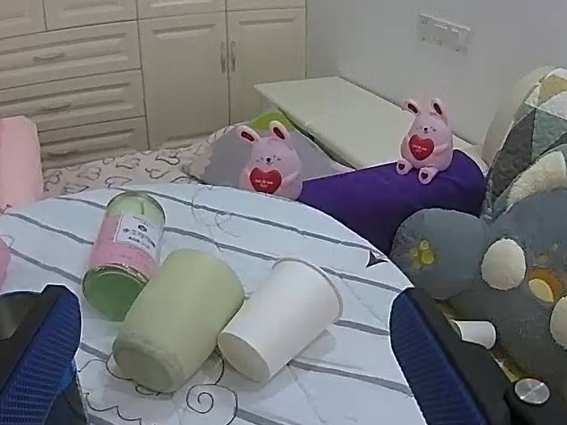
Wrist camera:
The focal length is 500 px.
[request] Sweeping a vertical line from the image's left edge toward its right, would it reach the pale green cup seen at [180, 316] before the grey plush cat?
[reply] Yes
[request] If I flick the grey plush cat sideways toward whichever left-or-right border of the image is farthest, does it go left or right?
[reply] Left
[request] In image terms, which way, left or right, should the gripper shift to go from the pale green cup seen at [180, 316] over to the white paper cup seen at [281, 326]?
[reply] Right
